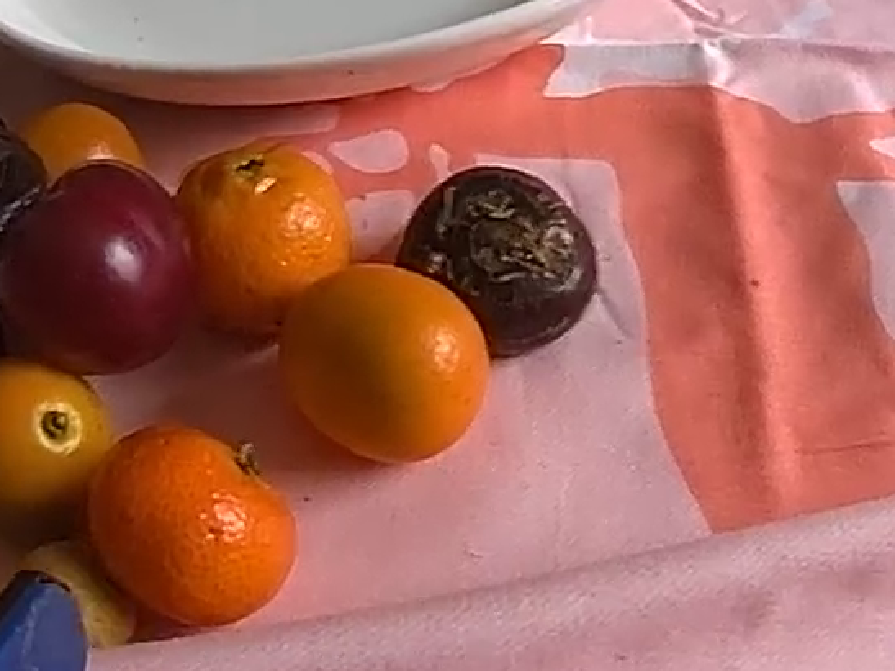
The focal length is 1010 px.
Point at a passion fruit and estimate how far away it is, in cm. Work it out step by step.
Location: (496, 236)
Edge pixels: (438, 187), (574, 323)
Apparent size = √((574 - 438)² + (323 - 187)²) = 192 px
Actual size ≈ 4.0 cm
Depth = focal length · actual size / apparent size = 1010 · 4.0 / 192 = 21.0 cm
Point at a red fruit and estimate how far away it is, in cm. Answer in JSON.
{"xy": [95, 259], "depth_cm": 16.8}
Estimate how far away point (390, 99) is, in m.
0.26
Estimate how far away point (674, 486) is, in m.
0.19
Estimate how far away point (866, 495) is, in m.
0.18
